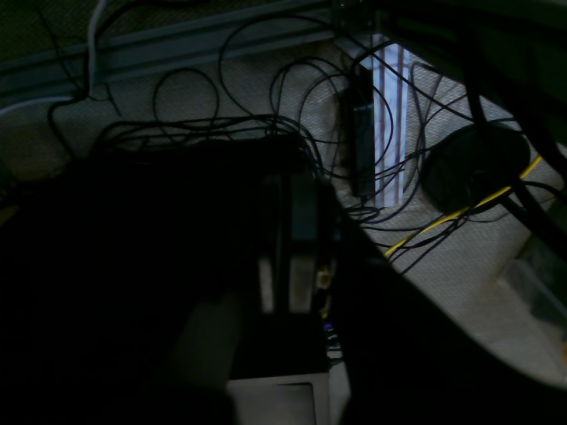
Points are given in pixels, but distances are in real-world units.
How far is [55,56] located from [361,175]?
0.566m

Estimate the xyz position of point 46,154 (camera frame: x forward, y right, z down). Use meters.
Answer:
(0.680, -0.492, -0.121)

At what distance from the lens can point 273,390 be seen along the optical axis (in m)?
0.274

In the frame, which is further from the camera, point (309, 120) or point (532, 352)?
point (532, 352)

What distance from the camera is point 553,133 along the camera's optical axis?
161 mm

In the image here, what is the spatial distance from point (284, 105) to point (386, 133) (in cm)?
20.1

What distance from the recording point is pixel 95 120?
0.643 m

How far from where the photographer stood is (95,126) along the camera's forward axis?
2.128ft

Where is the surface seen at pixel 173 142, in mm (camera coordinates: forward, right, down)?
(665, -224, -143)

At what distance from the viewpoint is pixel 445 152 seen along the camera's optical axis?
0.664m

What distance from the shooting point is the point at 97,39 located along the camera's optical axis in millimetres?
510

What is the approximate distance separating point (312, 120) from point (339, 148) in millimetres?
80

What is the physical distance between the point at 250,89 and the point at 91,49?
25.8 cm

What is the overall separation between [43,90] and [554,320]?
119.2 centimetres

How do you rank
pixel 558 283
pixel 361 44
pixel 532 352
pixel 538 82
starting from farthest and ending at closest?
pixel 532 352, pixel 558 283, pixel 361 44, pixel 538 82

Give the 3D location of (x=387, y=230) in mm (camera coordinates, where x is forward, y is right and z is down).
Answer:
(791, 259, 45)

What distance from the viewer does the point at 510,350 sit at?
1073 mm

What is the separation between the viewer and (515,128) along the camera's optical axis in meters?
0.648

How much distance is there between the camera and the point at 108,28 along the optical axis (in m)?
0.520

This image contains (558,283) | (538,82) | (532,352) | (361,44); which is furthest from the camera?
(532,352)

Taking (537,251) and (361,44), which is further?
(537,251)

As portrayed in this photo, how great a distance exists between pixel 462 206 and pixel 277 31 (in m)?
0.545

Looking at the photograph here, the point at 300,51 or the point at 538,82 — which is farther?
the point at 300,51
